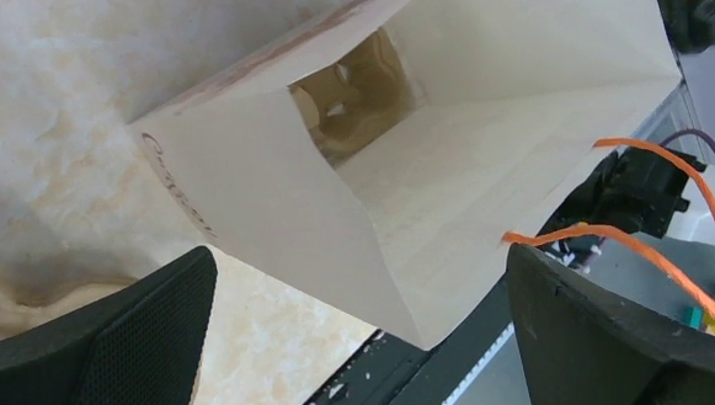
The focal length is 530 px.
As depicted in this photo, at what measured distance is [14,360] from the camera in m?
0.07

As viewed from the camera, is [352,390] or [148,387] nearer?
[148,387]

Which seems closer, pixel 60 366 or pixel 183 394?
pixel 60 366

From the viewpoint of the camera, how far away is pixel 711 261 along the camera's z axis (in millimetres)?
831

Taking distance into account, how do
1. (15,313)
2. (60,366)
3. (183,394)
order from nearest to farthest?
1. (60,366)
2. (183,394)
3. (15,313)

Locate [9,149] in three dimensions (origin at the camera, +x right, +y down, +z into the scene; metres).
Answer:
(-0.233, -0.036, 0.353)

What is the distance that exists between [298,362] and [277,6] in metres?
0.31

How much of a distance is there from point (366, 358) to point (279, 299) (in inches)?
4.38

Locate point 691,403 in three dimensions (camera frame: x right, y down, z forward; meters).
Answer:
(0.042, 0.025, 0.066)

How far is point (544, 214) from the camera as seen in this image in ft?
0.83

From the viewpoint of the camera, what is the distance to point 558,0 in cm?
30.7

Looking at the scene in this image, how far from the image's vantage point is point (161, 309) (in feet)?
0.36

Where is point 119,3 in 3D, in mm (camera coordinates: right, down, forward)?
(-173, -145, 381)

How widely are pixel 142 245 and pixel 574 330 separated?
36.3 cm

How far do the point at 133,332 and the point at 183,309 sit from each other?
0.03 metres

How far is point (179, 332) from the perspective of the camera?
0.390 feet

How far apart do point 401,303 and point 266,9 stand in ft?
1.07

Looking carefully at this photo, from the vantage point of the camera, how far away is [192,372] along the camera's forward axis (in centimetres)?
12.9

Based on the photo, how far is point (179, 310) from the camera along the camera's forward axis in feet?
0.39

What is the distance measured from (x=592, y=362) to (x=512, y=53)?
0.30 meters

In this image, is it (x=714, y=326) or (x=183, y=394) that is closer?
(x=183, y=394)

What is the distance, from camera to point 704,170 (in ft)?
1.63

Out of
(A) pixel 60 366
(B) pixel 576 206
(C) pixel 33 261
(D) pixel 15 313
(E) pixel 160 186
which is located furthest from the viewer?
(B) pixel 576 206
